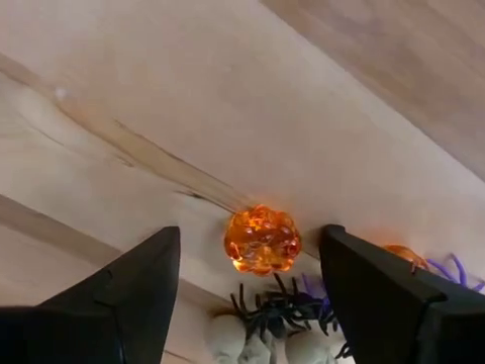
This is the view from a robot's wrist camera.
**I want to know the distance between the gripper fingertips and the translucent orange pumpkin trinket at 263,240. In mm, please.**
The gap from the gripper tips to the translucent orange pumpkin trinket at 263,240 is around 11 mm.

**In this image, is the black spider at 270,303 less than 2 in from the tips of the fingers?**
Yes

